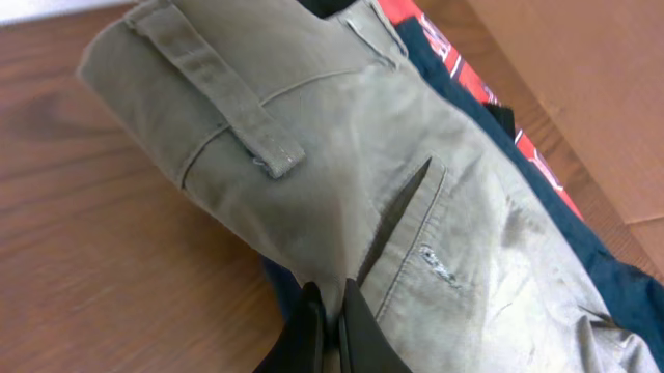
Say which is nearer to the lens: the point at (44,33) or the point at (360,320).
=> point at (360,320)
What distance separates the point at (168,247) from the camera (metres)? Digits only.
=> 0.222
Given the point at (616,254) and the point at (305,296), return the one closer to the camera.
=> point at (305,296)
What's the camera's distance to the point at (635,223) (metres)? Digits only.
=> 0.370
